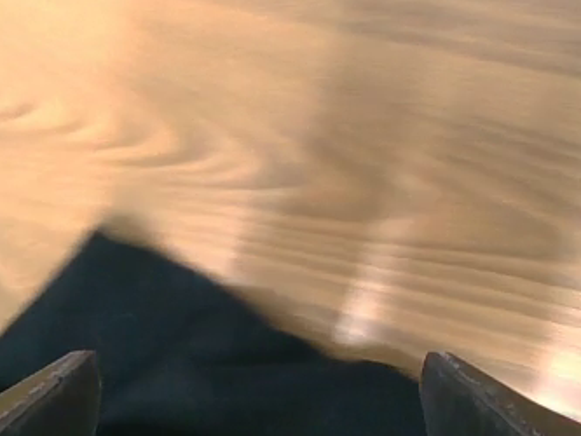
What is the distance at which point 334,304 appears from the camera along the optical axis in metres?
0.230

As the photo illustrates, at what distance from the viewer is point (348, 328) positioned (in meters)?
0.230

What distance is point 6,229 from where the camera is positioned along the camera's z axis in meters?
0.254

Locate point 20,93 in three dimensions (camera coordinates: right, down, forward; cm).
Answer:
(-9.8, -4.6, 25.0)

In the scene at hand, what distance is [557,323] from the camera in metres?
0.216

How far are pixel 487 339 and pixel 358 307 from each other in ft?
0.139

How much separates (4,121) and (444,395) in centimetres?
19.6

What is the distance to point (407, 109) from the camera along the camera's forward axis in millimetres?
223

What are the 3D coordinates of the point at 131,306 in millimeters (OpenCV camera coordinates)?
(-57, 31, 244)

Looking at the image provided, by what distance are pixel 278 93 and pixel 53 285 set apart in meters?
0.108

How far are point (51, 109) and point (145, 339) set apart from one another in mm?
89

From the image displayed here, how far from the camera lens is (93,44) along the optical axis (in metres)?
0.243

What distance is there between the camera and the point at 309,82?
0.229 m

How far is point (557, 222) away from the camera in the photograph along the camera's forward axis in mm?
215

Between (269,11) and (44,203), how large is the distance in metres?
0.105

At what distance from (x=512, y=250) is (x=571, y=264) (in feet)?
0.059

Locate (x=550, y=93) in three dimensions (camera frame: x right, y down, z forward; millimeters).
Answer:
(78, -37, 214)

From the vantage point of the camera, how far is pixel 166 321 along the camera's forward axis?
242 mm
